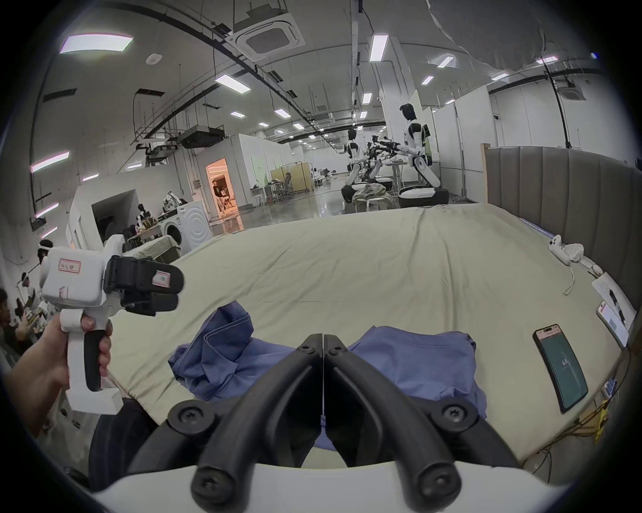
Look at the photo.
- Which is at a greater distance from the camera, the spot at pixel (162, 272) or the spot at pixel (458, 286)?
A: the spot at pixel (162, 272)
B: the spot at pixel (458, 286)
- B
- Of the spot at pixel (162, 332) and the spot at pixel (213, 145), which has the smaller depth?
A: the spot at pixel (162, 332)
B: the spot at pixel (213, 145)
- A
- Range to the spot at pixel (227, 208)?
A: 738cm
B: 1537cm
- A
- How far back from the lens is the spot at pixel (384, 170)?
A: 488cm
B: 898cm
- A
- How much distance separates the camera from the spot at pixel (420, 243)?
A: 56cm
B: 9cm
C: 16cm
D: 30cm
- A
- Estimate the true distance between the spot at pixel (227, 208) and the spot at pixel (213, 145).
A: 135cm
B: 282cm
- B
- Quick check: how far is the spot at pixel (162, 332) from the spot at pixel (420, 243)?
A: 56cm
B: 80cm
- B
